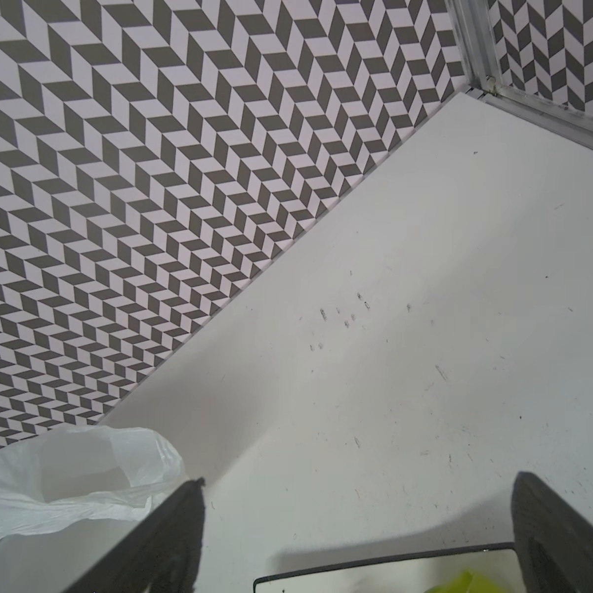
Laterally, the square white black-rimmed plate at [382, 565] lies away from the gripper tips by 4.5 cm to the right.
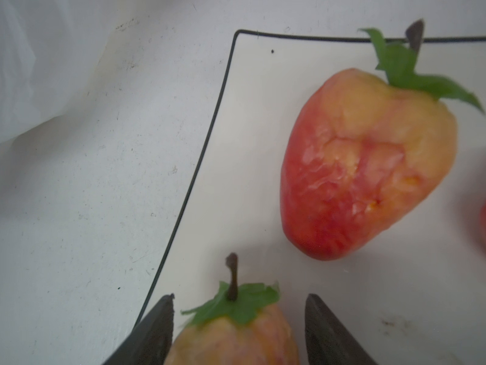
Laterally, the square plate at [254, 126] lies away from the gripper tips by 2.4 cm to the right.
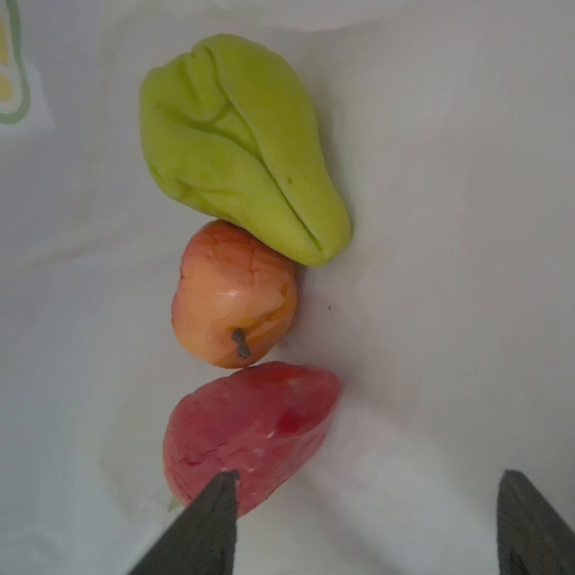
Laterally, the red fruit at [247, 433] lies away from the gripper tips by 2.5 cm to the left.
